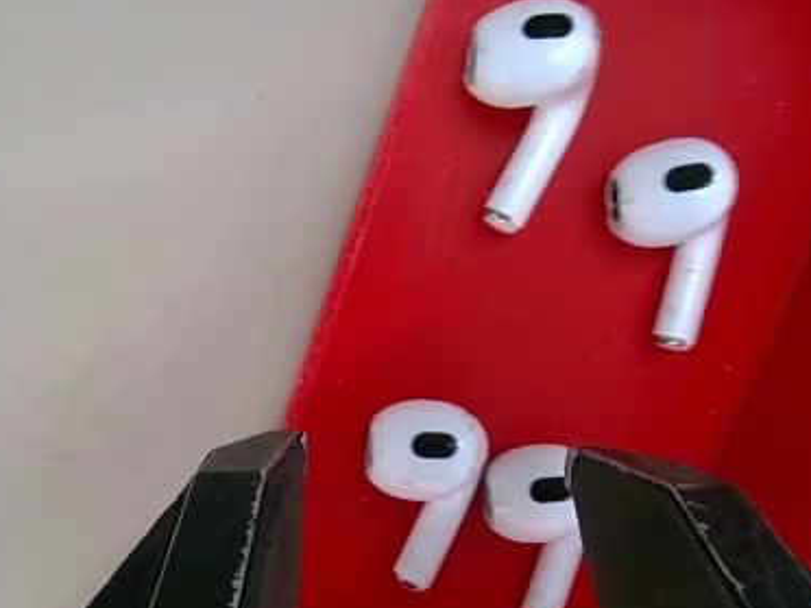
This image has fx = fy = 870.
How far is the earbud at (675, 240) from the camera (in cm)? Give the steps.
True span ≈ 1.7 cm
Endpoints: (610, 223), (719, 252)
Apparent span = √((719 − 610)² + (252 − 223)²) = 113 px
Depth = focal length × true span / apparent span = 870 × 1.7 / 113 = 13.1 cm
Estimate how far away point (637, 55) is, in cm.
12.5
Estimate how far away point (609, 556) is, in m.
0.104
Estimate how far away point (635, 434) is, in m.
0.139
